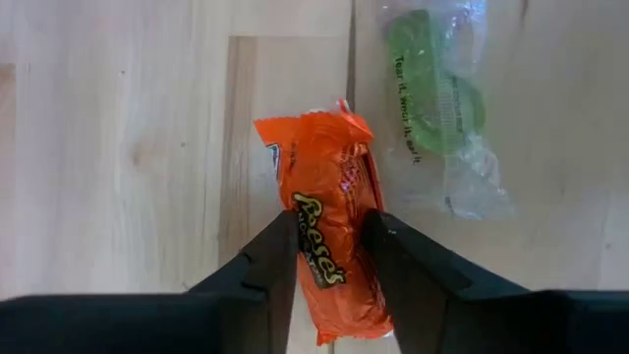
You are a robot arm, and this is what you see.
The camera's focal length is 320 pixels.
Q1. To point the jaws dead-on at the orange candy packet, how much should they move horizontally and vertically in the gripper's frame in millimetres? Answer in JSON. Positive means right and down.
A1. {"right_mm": -9, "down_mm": -32}

